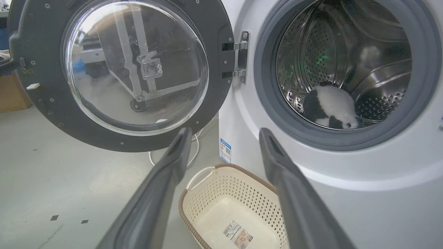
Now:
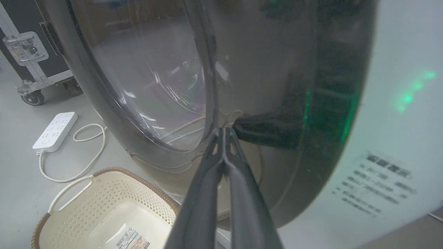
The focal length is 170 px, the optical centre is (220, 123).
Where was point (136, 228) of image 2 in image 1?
[239, 222]
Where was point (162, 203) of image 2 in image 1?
[272, 200]
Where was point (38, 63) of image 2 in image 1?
[155, 79]
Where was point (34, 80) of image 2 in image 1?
[148, 91]
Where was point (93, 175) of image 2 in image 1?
[215, 167]
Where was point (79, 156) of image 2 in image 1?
hidden
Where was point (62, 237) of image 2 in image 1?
[187, 213]
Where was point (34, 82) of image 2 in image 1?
[148, 93]
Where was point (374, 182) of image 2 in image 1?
out of view
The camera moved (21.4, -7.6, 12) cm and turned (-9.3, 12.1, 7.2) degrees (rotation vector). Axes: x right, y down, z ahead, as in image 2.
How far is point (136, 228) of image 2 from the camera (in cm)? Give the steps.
Match in image 1: (239, 222)
Lens distortion: small
Corrected for the turn = (239, 222) rotated by (9.3, -12.1, -7.2) degrees = (213, 187)
Disparity in x = 213 - 136 = 77 px
Pixels from centre = 213 - 220 = -7 px
Depth = (focal length * move right - pixels from centre * move ahead) / disparity = (170 * 21.4 - (-7) * 12) / 77 = (3638 - (-84)) / 77 = 3722 / 77 = 48.3 cm
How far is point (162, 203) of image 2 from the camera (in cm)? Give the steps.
Match in image 1: (272, 200)
Lens distortion: small
Corrected for the turn = (272, 200) rotated by (9.3, -12.1, -7.2) degrees = (240, 162)
Disparity in x = 240 - 162 = 78 px
Pixels from centre = 240 - 220 = 20 px
Depth = (focal length * move right - pixels from centre * move ahead) / disparity = (170 * 21.4 - 20 * 12) / 78 = (3638 - 240) / 78 = 3398 / 78 = 43.6 cm
